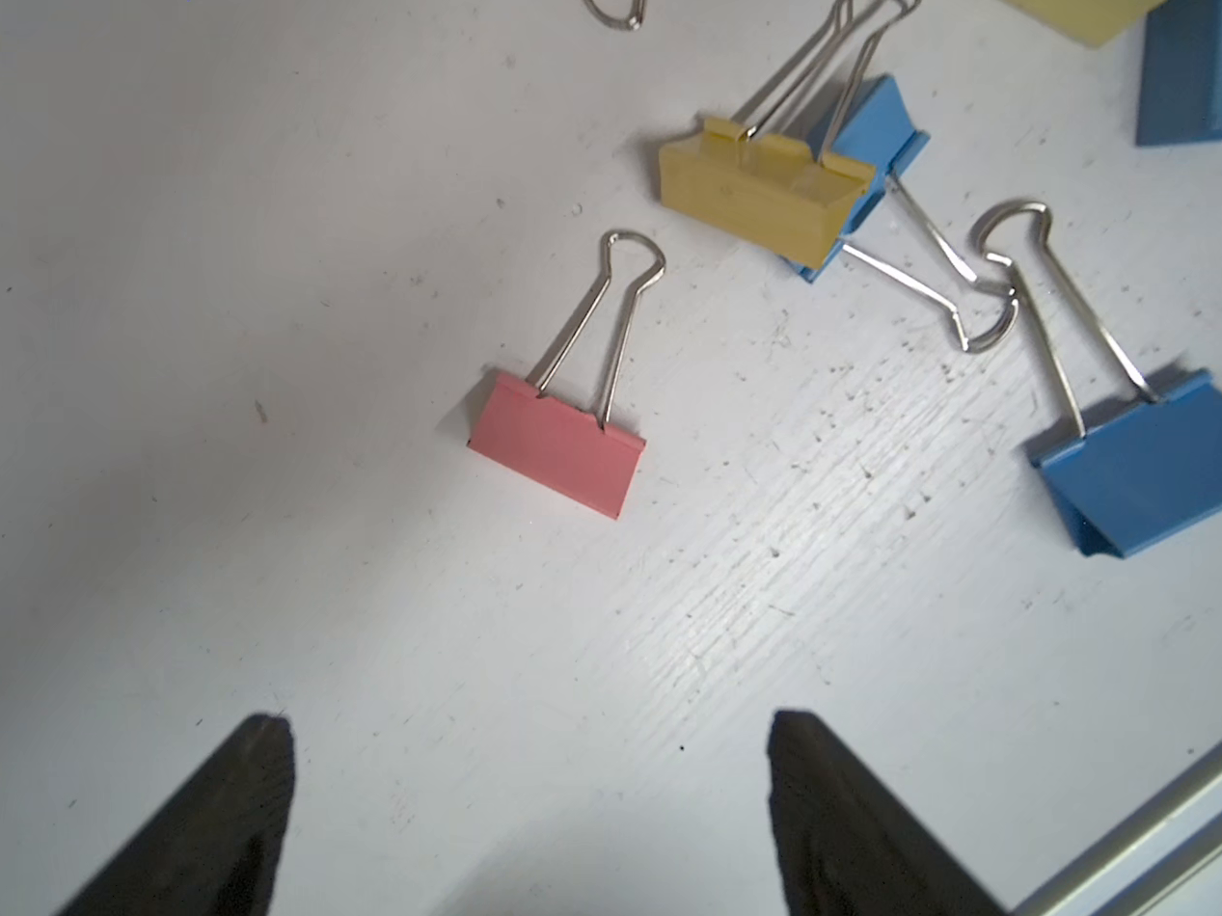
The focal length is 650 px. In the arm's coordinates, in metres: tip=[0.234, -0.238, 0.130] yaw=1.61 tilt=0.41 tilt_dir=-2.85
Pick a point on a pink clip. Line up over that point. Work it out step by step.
Pink clip: pixel (532, 434)
Where the gripper would land: (570, 503)
Gap right in the image ≈ -0.011 m
Gap up in the image ≈ 0.023 m
Image right, in the arm's axes = (cos(yaw), sin(yaw)) = (cos(1.61), sin(1.61)) = (-0.039, 0.999)
Image up, in the arm's axes = (-sin(yaw), cos(yaw)) = (-0.999, -0.039)
Move = gap right * image right + gap up * image up = -0.011 * (-0.039, 0.999) + 0.023 * (-0.999, -0.039) = (-0.023, -0.012) m
Goal = tip + move = (0.234, -0.238) + (-0.023, -0.012) = (0.211, -0.250) m
Length of the move = sqrt((-0.023)^2 + (-0.012)^2) = 0.026 m
Lined up before the move (within 0.02 m)? 0.026 >= 0.02, so no
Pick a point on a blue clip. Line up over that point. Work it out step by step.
Blue clip: pixel (1143, 473)
Where the gripper would land: (570, 503)
Gap right in the image ≈ 0.161 m
Gap up in the image ≈ 0.015 m
Image right, in the arm's axes = (cos(yaw), sin(yaw)) = (cos(1.61), sin(1.61)) = (-0.039, 0.999)
Image up, in the arm's axes = (-sin(yaw), cos(yaw)) = (-0.999, -0.039)
Move = gap right * image right + gap up * image up = 0.161 * (-0.039, 0.999) + 0.015 * (-0.999, -0.039) = (-0.021, 0.160) m
Goal = tip + move = (0.234, -0.238) + (-0.021, 0.160) = (0.213, -0.078) m
Length of the move = sqrt((-0.021)^2 + 0.160^2) = 0.161 m
Lined up before the move (within 0.02 m)? 0.161 >= 0.02, so no
